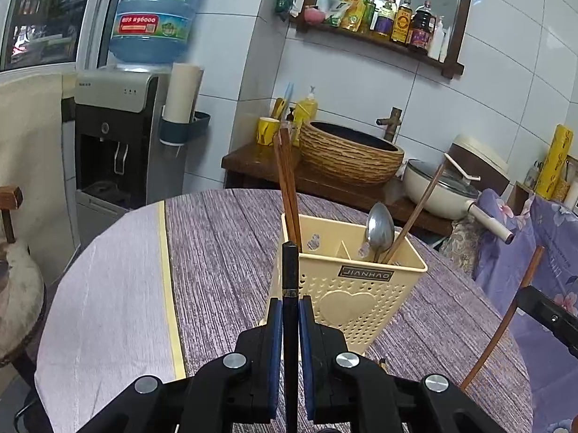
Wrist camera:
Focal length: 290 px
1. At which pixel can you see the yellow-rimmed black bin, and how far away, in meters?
not in the image
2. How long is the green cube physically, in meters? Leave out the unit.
no green cube in view
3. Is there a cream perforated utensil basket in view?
yes
